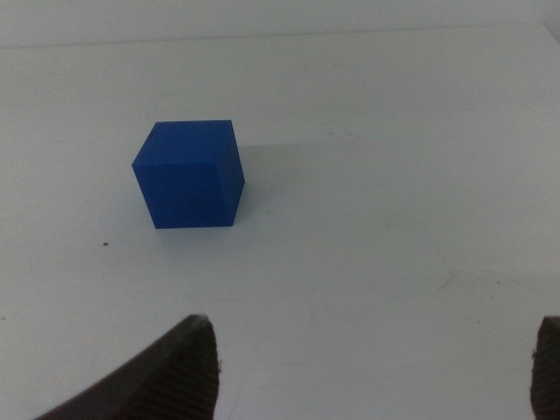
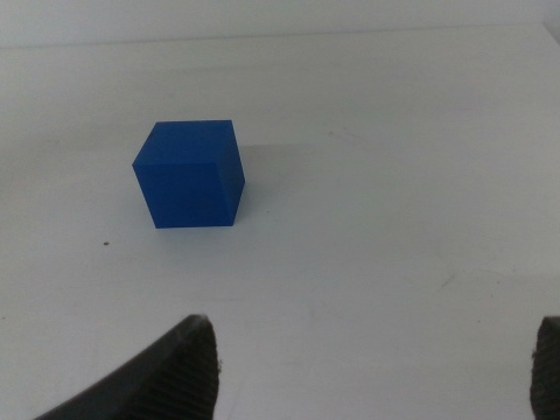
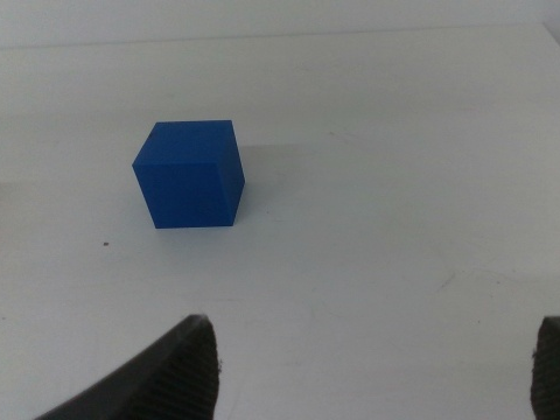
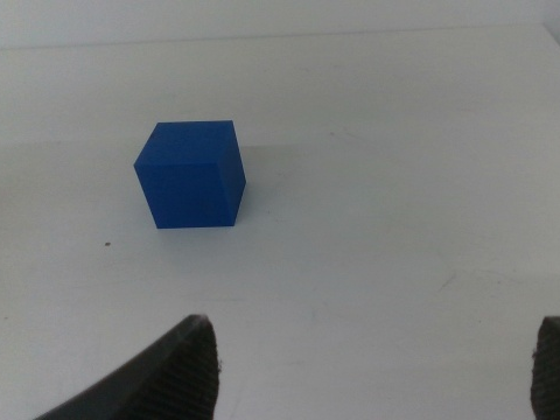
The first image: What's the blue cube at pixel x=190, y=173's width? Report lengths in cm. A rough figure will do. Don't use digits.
seven centimetres
